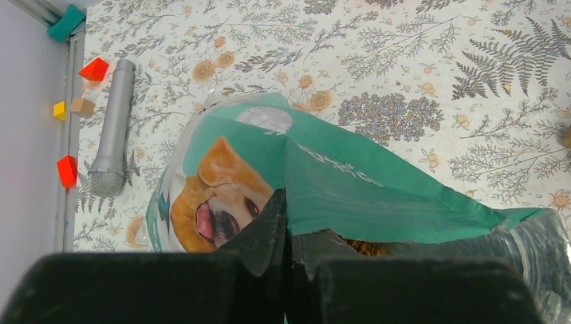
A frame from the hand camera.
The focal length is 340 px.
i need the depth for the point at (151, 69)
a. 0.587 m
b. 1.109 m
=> a
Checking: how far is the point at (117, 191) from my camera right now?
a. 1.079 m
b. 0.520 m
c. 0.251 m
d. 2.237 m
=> b
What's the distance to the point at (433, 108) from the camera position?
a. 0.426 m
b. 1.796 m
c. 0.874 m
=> a
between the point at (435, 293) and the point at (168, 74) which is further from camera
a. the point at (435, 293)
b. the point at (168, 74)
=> b
